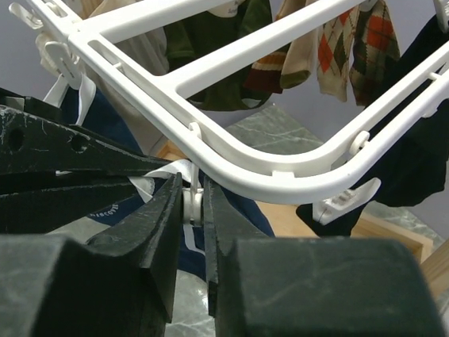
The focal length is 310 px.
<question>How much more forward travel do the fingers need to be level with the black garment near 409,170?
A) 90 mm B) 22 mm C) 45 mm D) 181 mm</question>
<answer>A)</answer>
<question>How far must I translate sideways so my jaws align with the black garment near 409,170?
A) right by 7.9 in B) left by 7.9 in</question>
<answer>A)</answer>
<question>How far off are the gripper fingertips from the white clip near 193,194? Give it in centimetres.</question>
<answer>0.8 cm</answer>
